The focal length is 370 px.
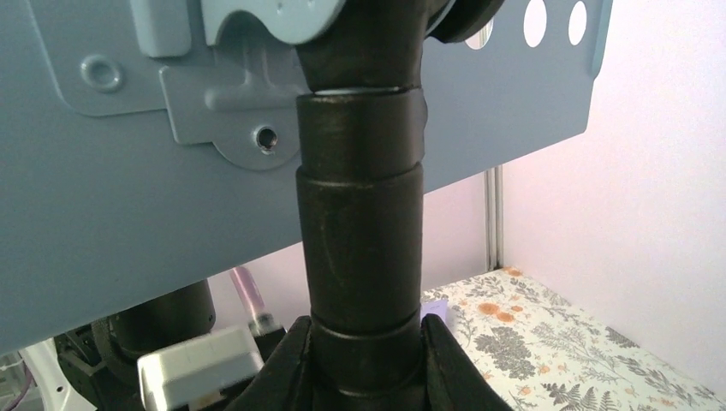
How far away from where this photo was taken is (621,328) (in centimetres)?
63.0

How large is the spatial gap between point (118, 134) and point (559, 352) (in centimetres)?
70.7

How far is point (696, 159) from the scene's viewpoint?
468 millimetres

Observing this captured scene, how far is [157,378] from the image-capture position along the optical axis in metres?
0.130

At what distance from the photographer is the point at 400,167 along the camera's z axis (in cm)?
6.2

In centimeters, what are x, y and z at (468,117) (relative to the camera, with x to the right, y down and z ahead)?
(4.1, -3.6, 14.5)

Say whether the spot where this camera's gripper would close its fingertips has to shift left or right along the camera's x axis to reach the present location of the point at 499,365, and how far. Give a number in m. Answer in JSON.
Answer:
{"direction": "right", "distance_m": 0.222}

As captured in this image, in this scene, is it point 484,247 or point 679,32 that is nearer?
point 679,32

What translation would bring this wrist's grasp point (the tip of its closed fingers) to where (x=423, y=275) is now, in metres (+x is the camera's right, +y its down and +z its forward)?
(0.142, 0.129, 0.805)

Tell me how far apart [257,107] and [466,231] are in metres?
0.869

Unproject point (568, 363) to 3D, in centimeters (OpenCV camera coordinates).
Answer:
(33.1, 25.0, 58.9)

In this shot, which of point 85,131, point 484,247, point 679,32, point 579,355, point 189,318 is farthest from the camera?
point 484,247

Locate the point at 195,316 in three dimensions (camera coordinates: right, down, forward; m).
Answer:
(-0.104, 0.066, 0.226)

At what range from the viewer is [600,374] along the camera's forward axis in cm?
56.0

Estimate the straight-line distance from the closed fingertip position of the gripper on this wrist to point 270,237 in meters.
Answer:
0.038

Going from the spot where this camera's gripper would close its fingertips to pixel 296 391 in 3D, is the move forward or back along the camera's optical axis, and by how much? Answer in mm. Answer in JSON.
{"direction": "back", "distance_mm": 35}

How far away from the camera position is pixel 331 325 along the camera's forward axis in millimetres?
68

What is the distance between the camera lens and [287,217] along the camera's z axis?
98 mm

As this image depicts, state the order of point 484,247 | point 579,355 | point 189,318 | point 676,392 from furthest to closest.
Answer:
point 484,247 → point 579,355 → point 676,392 → point 189,318

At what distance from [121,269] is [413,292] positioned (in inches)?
2.48

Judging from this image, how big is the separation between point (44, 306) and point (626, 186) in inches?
26.99

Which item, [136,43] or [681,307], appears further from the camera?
[681,307]

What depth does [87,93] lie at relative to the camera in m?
0.068

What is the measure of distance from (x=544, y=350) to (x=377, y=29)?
699 mm

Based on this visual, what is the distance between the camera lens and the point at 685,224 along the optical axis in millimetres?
498

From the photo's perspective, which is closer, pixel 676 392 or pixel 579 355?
pixel 676 392

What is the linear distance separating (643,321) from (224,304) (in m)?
0.769
